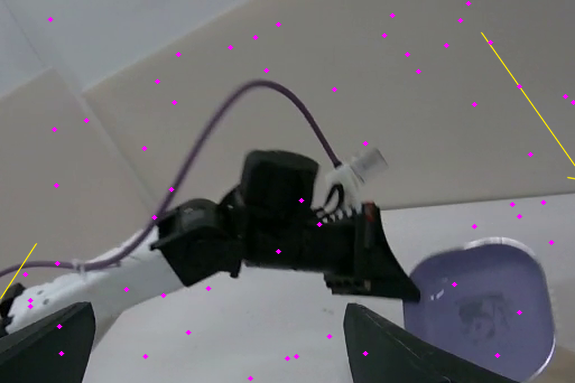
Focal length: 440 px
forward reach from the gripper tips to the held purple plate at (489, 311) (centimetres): 17.1
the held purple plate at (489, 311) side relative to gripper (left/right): right
